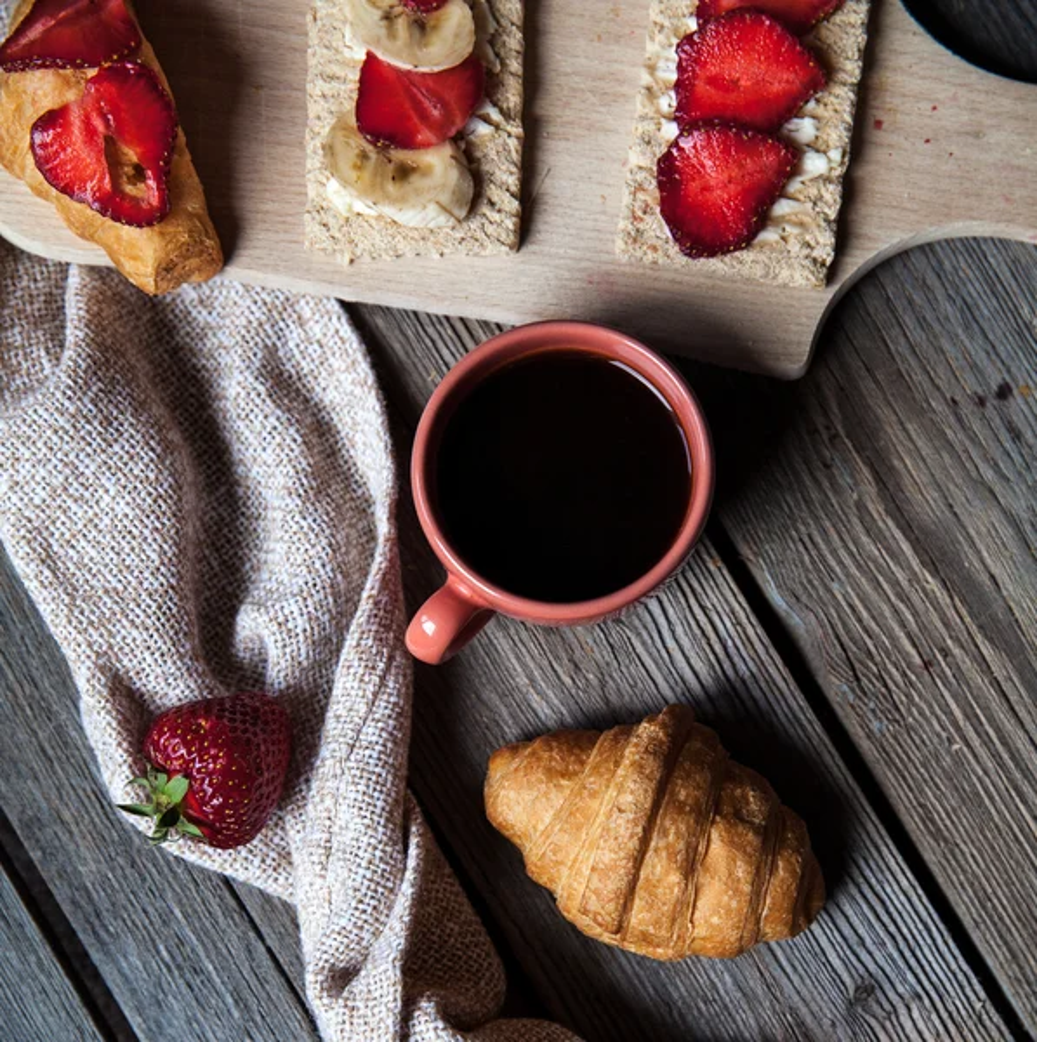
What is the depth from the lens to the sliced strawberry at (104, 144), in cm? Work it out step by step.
Edges: (126, 60), (126, 226)
Real size parallel to the image plane ≈ 4.5 cm
Size in pixels = 226 - 60 = 166 px
Focal length ≈ 2530 px
Distance = focal length × real size / size in pixels = 2530 × 4.5 / 166 = 68.6 cm
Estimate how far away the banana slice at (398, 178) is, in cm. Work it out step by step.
Edges: (324, 157), (474, 196)
Real size parallel to the image plane ≈ 4.2 cm
Size in pixels = √((474 - 324)² + (196 - 157)²) = 155 px
Distance = focal length × real size / size in pixels = 2530 × 4.2 / 155 = 68.6 cm
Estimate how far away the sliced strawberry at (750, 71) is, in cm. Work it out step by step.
Edges: (676, 71), (824, 71)
Real size parallel to the image plane ≈ 4.1 cm
Size in pixels = 824 - 676 = 148 px
Distance = focal length × real size / size in pixels = 2530 × 4.1 / 148 = 70.1 cm
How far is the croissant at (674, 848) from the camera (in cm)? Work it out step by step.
Edges: (492, 824), (805, 824)
Real size parallel to the image plane ≈ 8.6 cm
Size in pixels = 805 - 492 = 313 px
Distance = focal length × real size / size in pixels = 2530 × 8.6 / 313 = 69.5 cm
